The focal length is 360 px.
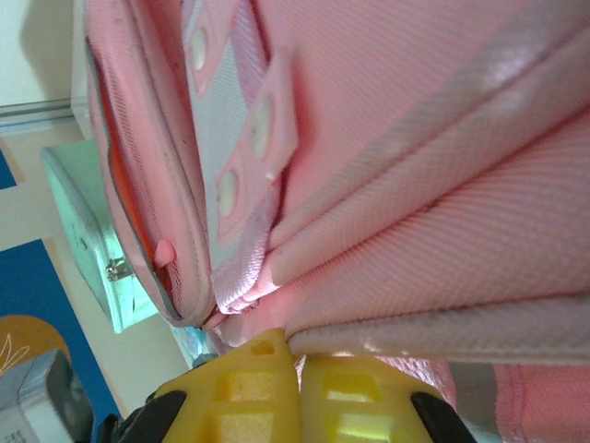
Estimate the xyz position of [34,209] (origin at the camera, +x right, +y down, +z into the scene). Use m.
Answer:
(-0.477, -0.020, 0.663)

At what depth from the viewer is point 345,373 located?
0.07 meters

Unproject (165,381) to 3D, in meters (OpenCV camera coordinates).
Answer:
(-0.247, 0.315, 0.699)

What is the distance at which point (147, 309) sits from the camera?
0.57 m

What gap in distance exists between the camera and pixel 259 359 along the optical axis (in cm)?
7.5

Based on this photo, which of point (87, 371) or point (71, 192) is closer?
point (71, 192)

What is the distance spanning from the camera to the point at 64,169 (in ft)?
1.60

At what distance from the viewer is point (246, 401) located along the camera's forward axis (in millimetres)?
62

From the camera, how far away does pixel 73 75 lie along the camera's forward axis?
2.009 ft

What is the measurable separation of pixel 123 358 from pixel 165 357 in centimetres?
7.6

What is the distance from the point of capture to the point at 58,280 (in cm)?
65.2

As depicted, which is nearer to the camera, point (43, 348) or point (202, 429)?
point (202, 429)

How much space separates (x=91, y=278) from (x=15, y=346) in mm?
170

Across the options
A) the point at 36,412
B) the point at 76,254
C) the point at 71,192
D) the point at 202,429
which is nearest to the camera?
the point at 202,429

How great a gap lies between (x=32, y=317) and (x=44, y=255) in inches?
4.29

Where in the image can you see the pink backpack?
(415, 138)

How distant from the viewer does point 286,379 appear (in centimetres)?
6.8

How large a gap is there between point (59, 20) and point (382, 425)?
674mm
